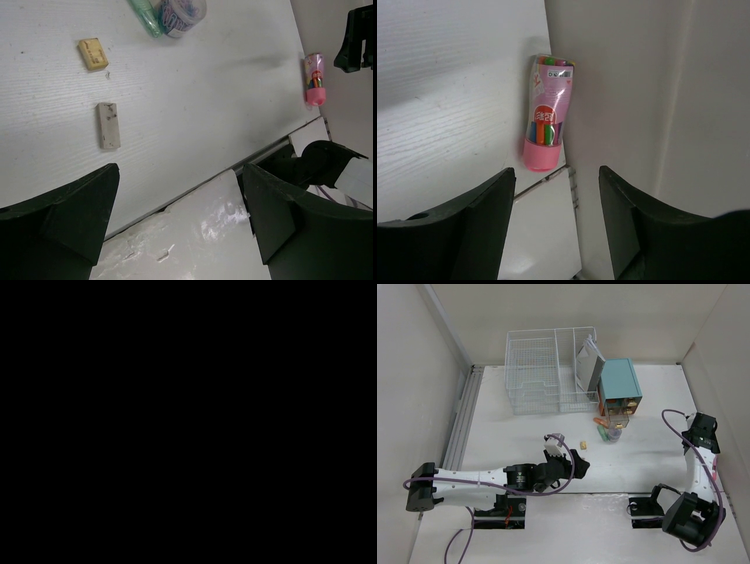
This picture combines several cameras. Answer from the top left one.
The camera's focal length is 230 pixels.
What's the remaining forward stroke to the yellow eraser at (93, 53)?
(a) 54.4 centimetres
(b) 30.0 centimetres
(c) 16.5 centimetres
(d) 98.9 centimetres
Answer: c
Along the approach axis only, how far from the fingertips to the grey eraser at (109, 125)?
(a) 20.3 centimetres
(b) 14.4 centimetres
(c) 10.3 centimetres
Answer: c
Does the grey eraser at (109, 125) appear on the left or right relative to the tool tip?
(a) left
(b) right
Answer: a
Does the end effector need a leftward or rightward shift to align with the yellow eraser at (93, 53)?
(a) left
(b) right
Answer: a
